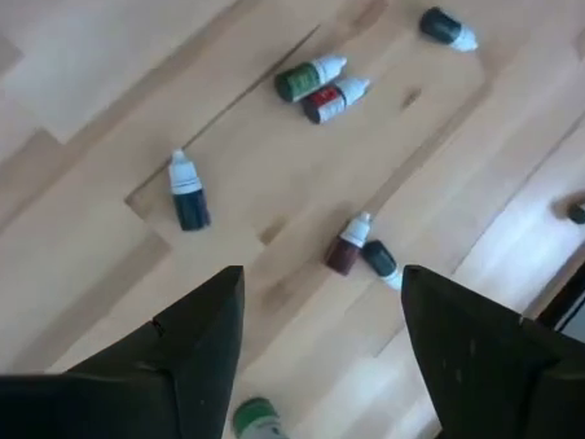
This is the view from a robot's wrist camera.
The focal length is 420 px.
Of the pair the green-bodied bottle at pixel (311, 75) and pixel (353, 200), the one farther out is pixel (353, 200).
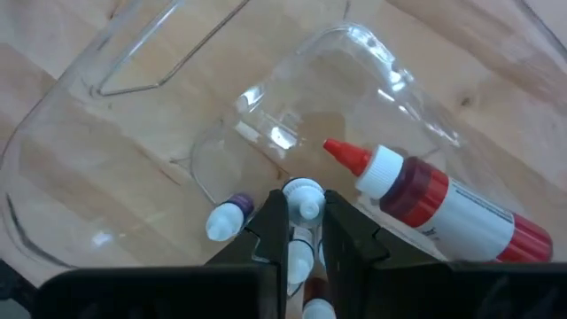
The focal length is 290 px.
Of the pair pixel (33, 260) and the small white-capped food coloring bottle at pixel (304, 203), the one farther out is pixel (33, 260).
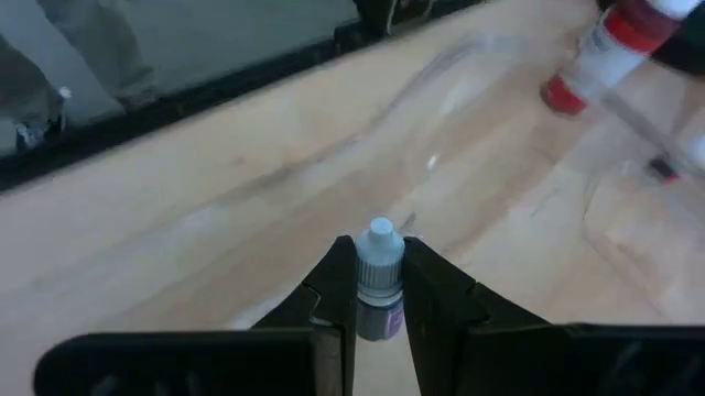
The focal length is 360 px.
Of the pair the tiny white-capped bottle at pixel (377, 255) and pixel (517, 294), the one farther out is pixel (517, 294).
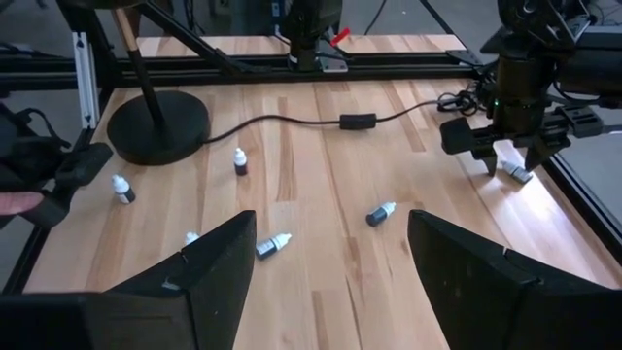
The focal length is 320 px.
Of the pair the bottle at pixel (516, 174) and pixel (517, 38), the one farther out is the bottle at pixel (516, 174).
